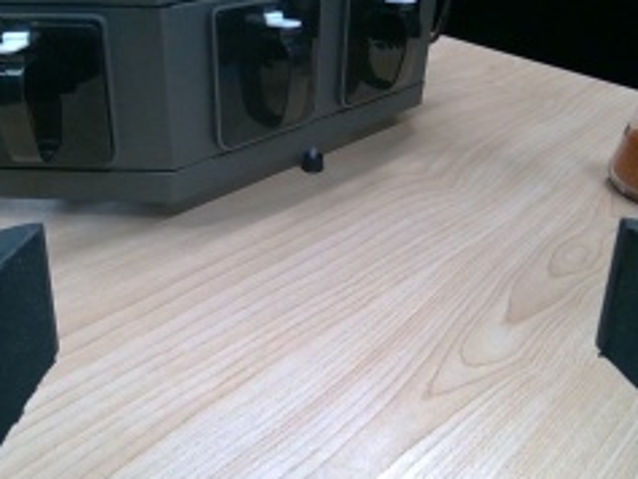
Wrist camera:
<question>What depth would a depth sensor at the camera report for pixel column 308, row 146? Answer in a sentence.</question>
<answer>The camera's distance to pixel column 308, row 146 comes out to 0.465 m.</answer>
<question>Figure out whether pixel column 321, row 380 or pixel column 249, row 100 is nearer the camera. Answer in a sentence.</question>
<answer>Comparing pixel column 249, row 100 with pixel column 321, row 380, the nearer to the camera is pixel column 321, row 380.</answer>
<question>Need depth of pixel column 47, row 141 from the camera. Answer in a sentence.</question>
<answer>Pixel column 47, row 141 is at a depth of 0.327 m.</answer>
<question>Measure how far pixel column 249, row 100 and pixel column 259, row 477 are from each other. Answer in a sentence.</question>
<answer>The straight-line distance between pixel column 249, row 100 and pixel column 259, row 477 is 0.242 m.</answer>
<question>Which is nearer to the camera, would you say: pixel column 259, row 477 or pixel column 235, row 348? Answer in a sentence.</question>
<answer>Comparing pixel column 259, row 477 with pixel column 235, row 348, the nearer to the camera is pixel column 259, row 477.</answer>
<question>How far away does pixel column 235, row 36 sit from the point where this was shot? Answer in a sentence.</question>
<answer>From the viewpoint of this photo, pixel column 235, row 36 is 0.358 m away.</answer>
